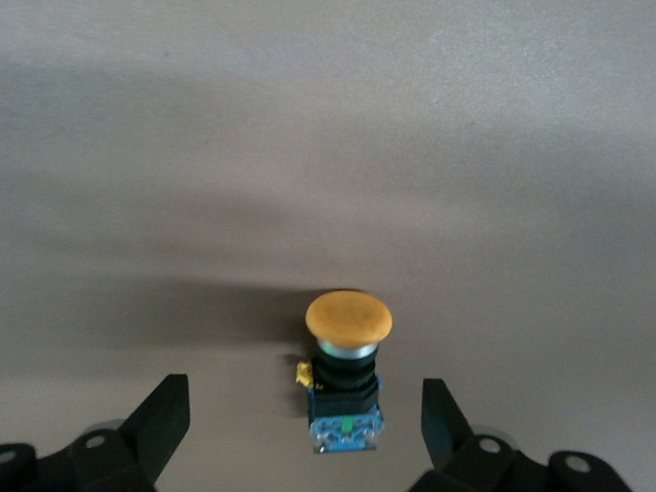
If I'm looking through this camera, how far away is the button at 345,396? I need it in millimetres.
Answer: Around 175 mm.
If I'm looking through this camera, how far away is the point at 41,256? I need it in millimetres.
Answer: Around 170 mm.
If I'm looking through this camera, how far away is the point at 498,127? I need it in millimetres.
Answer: Around 171 mm.
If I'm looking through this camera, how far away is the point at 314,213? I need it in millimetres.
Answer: Around 176 mm.
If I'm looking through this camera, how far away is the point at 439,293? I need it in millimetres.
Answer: Around 198 mm.
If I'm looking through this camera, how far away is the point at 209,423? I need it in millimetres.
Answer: Around 213 mm.
